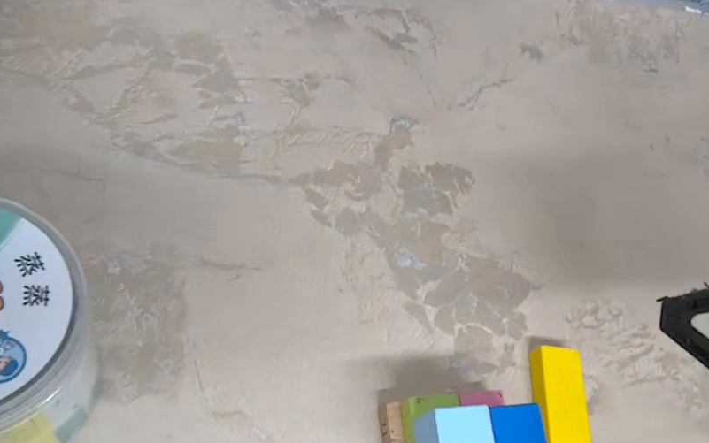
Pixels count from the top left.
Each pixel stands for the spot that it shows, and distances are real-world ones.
If I drew a straight line from the spot at column 647, row 45 to the spot at column 214, row 267, how long would it be? Round it.

Close to 47cm.

What distance separates the spot at column 506, row 368 from the camera? Round it.

The camera is 37cm from the spot at column 506, row 368.

How far would I have to move to get from the spot at column 382, row 233 to the spot at column 337, row 74 in a straight line? Round it.

Best guess: 12cm.

